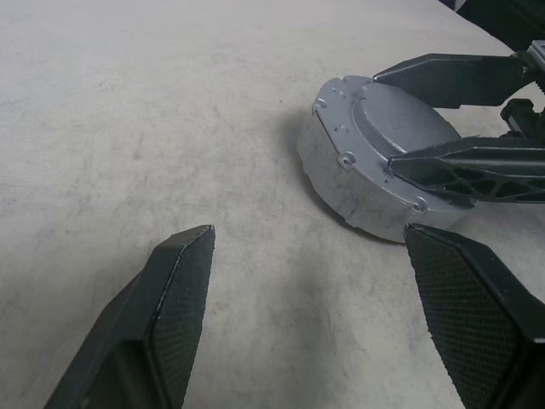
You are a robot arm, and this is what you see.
depth at the surface at (213, 64) (inches) = 8
the shallow grey metal housing @ (345, 192) distance from viewpoint (inches) = 6
camera depth of the surface at (316, 118) (inches) = 6
the surface at (27, 364) depth from viewpoint (inches) = 3
